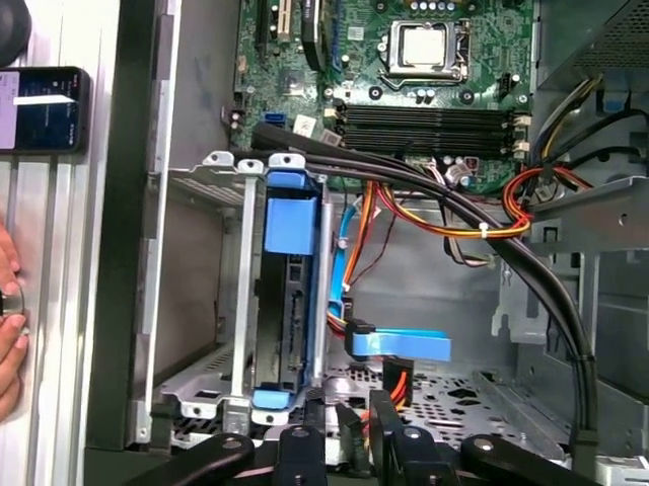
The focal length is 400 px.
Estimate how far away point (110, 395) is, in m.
0.179
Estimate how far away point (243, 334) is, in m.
0.195
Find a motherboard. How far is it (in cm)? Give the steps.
Position in the image: (416, 81)
Edges: (234, 88), (530, 98)
Span in pixels = √((530 − 234)² + (98 − 88)²) = 296 px
Physical span ≈ 24.4 cm
Depth = focal length × physical span / span in pixels = 400 × 24.4 / 296 = 33.0 cm
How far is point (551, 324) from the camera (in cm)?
27.4
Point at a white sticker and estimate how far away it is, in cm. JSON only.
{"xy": [305, 124], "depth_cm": 26.6}
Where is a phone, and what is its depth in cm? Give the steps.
Position in the image: (44, 100)
Edges: (45, 67), (45, 154)
Span in pixels = 154 − 67 = 87 px
Physical span ≈ 8.0 cm
Depth = focal length × physical span / span in pixels = 400 × 8.0 / 87 = 36.8 cm
